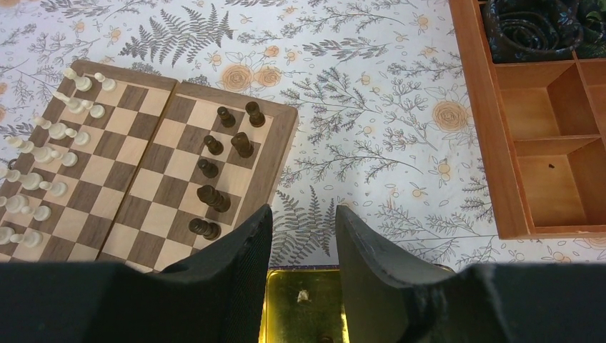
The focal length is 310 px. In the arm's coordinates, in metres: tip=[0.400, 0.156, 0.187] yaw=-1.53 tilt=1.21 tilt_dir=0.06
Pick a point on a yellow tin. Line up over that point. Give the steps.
Yellow tin: pixel (307, 301)
Going straight down, the gripper lands at: (318, 249)
Gap right in the picture ≈ -0.008 m
Gap up in the picture ≈ -0.048 m
Picture right, in the arm's axes = (cos(yaw), sin(yaw)) = (cos(-1.53), sin(-1.53)) = (0.041, -0.999)
Picture up, in the arm's axes = (-sin(yaw), cos(yaw)) = (0.999, 0.041)
Move = gap right × picture right + gap up × picture up = -0.008 × (0.041, -0.999) + (-0.048) × (0.999, 0.041) = (-0.048, 0.006) m
Goal = tip + move = (0.400, 0.156) + (-0.048, 0.006) = (0.352, 0.162) m
Distance to move = √((-0.048)² + 0.006²) = 0.048 m
Already lined up (within 0.02 m)? 0.048 ≥ 0.02, so no
